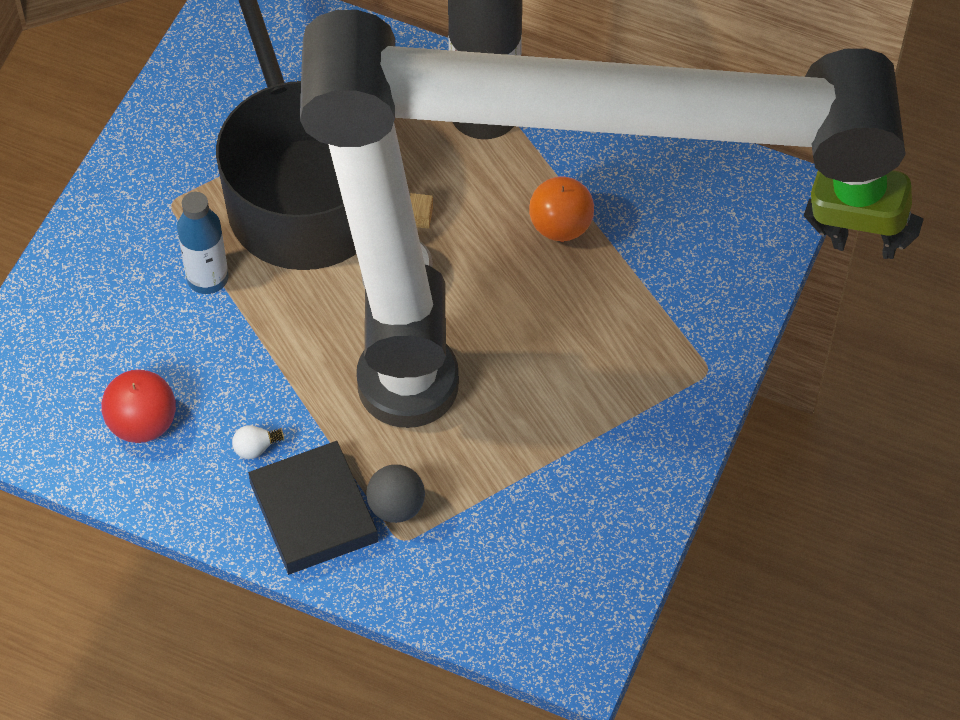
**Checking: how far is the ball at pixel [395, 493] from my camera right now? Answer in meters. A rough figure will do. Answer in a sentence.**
From where the picture was taken, the ball at pixel [395, 493] is about 2.6 m away.

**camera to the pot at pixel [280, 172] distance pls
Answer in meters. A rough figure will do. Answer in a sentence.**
The z-distance from the camera to the pot at pixel [280, 172] is 2.9 m.

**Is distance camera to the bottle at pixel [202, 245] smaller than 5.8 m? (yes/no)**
Yes

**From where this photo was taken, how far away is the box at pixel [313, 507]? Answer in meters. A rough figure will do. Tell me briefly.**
The depth at the box at pixel [313, 507] is 2.7 m.

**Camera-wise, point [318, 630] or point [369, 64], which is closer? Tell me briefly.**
Depth-wise, of point [318, 630] and point [369, 64], the nearer is point [369, 64].

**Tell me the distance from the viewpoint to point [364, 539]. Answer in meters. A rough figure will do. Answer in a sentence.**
In this image, the depth of point [364, 539] is roughly 2.6 m.

